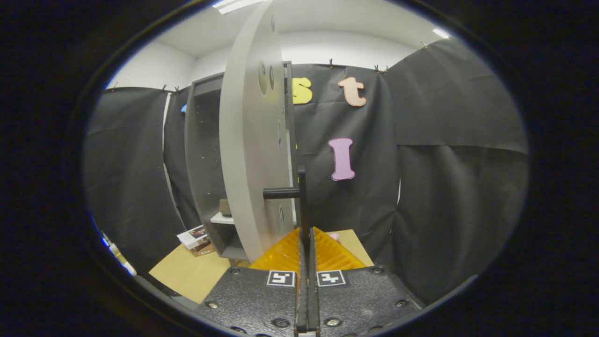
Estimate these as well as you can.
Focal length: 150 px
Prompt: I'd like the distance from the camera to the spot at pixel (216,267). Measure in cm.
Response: about 27.2 cm

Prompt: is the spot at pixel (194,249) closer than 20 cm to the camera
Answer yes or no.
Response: no

